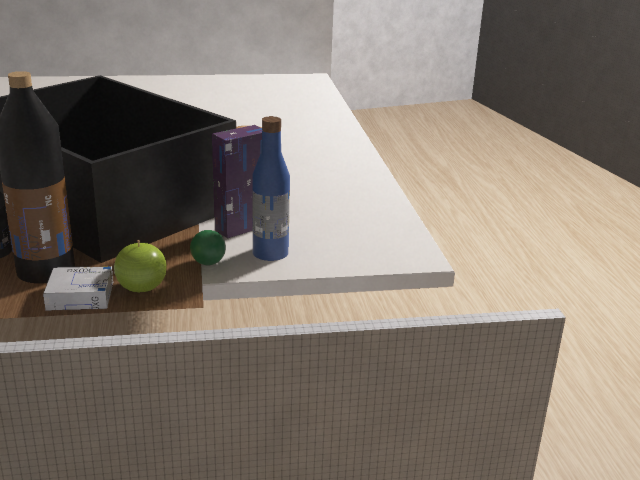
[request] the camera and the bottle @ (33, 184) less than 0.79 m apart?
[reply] No.
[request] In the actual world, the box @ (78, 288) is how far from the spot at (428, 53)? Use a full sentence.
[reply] Between the box @ (78, 288) and the spot at (428, 53), the distance is 3.6 m.
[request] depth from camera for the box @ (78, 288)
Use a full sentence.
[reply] In this image, the depth of the box @ (78, 288) is roughly 1.2 m.
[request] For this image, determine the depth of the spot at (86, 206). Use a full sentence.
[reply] The spot at (86, 206) appears at a camera distance of 1.3 m.
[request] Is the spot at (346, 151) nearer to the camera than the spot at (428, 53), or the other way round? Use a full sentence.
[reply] The nearer to the camera, of the spot at (428, 53) and the spot at (346, 151), is the spot at (346, 151).
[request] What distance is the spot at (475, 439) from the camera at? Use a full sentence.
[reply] The z-distance from the camera to the spot at (475, 439) is 1.0 m.
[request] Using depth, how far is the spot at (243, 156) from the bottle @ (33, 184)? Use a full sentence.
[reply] The Euclidean distance from the spot at (243, 156) to the bottle @ (33, 184) measures 0.3 m.
